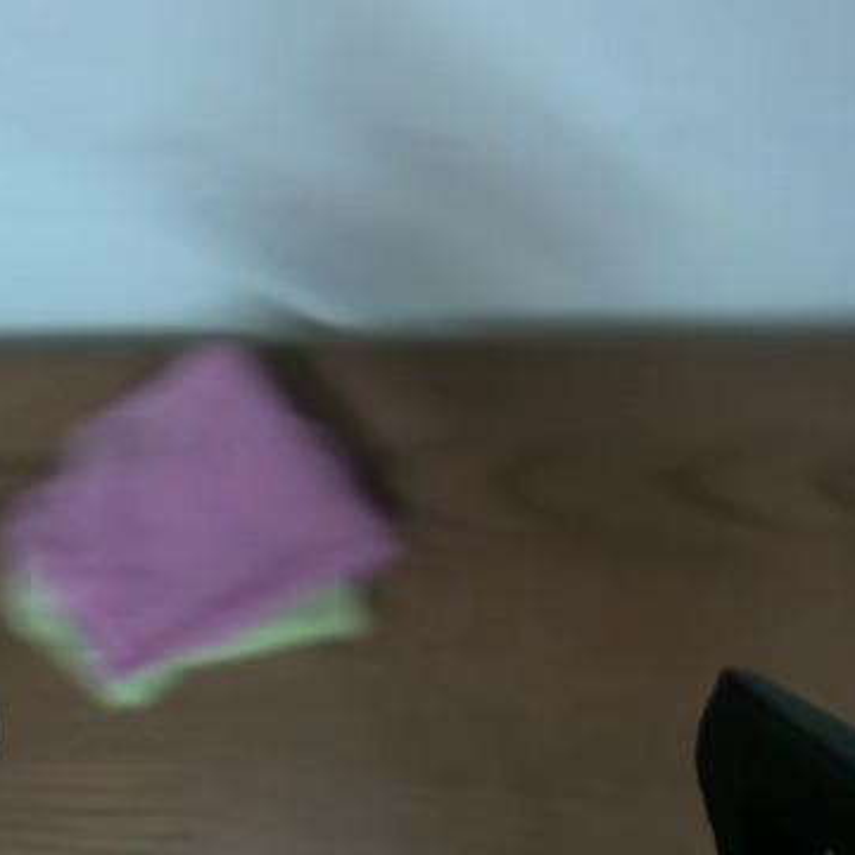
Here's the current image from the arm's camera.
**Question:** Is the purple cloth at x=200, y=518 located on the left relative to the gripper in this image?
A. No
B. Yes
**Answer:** B.

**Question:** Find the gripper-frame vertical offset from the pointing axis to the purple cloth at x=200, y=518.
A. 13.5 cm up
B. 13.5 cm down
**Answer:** B.

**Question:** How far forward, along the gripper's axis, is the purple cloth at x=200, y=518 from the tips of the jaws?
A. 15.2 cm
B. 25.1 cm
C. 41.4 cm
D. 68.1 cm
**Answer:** B.

